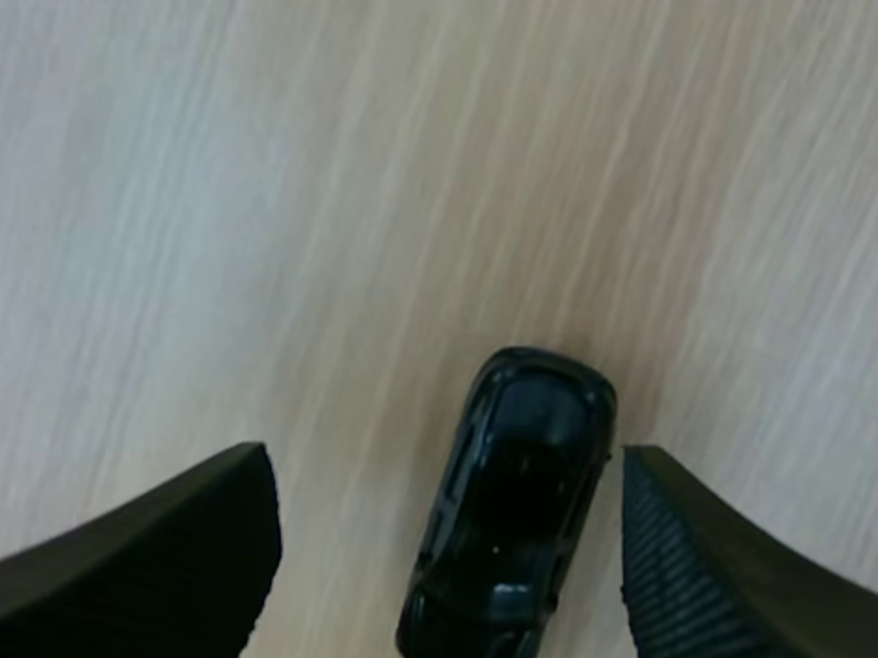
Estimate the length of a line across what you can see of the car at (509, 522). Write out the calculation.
True size ≈ 2.7 cm
Endpoints: (436, 498), (575, 544)
Apparent size = sqrt((575 - 436)^2 + (544 - 498)^2) = 146 px
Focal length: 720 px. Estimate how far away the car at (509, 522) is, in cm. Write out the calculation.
Depth = focal length * true size / apparent size = 720 * 2.7 / 146 = 13.3 cm
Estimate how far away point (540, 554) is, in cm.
12.9
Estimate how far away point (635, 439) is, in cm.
14.9
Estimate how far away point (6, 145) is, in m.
0.150
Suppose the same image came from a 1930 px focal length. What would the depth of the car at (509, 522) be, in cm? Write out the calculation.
Depth = focal length * true size / apparent size = 1930 * 2.7 / 146 = 35.7 cm
